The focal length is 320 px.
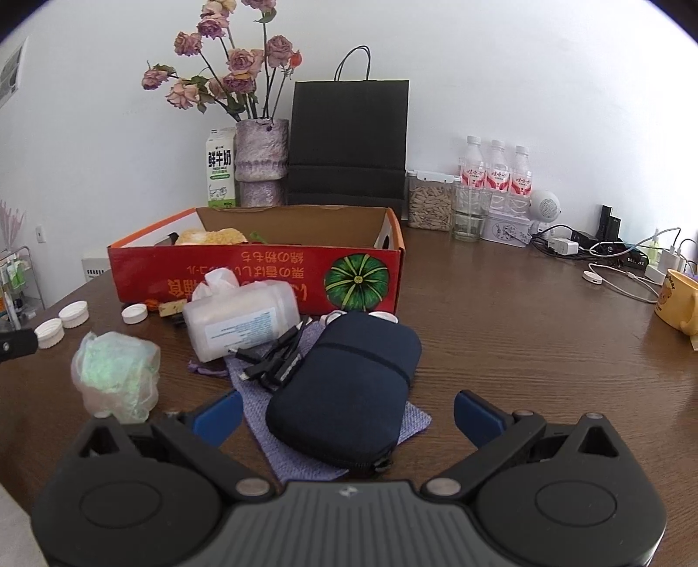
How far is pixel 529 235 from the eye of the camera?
609mm

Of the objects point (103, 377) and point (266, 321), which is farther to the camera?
point (266, 321)

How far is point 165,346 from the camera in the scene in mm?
258

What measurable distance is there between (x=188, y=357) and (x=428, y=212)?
570mm

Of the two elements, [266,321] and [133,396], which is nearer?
[133,396]

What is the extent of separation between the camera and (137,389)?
0.159 metres

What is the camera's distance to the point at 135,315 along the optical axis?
0.286 metres

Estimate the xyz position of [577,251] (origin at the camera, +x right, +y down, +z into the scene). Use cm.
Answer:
(51.9, -14.6, 59.8)

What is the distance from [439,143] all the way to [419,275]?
450 millimetres

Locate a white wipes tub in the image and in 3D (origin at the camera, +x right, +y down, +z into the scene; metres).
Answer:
(240, 319), at (-0.079, 0.003, 0.224)

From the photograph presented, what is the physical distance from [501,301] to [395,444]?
10.97 inches

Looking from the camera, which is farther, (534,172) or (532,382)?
(534,172)

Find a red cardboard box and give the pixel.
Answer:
(260, 274)

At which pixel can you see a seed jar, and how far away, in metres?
(430, 203), 0.645 metres

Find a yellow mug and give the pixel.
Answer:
[679,301]

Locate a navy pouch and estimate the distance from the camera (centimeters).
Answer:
(345, 393), 16.8 centimeters

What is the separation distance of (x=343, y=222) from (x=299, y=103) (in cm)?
34.5

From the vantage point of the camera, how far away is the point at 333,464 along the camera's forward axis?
0.152 meters

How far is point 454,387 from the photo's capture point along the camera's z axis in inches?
8.97

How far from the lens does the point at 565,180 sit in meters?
0.645

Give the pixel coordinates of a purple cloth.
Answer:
(262,419)

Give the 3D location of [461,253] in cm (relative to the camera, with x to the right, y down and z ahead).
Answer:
(19.1, -10.6, 52.9)

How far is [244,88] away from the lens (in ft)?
1.699
